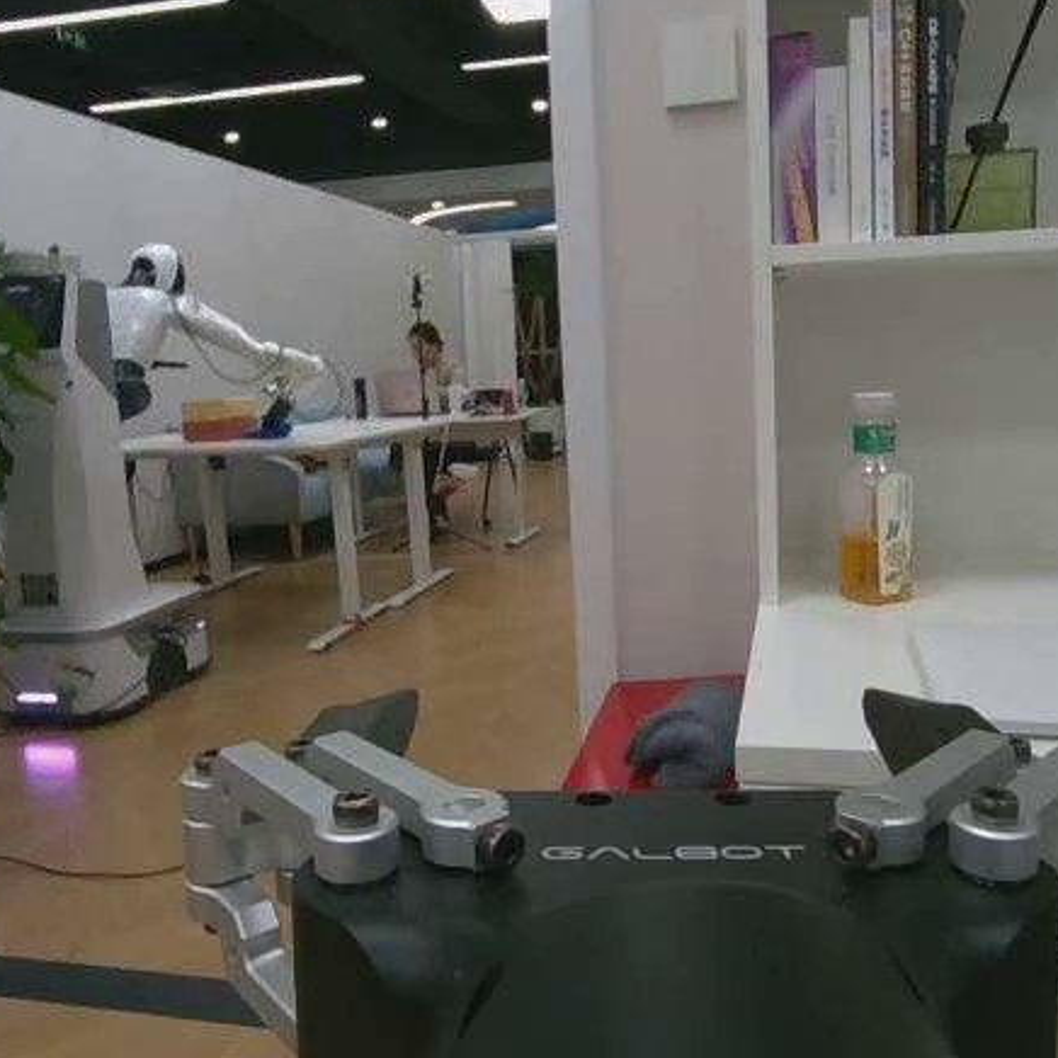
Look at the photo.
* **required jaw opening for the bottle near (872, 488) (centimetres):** 6.3
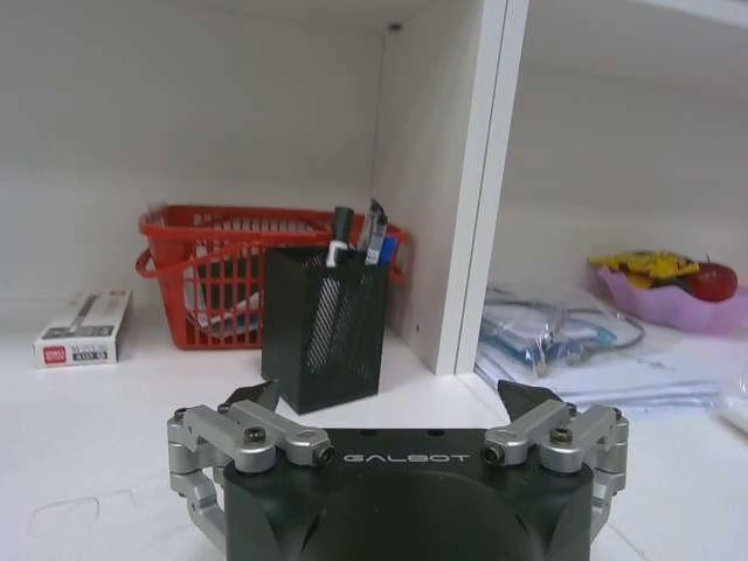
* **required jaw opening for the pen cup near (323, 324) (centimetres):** 9.4
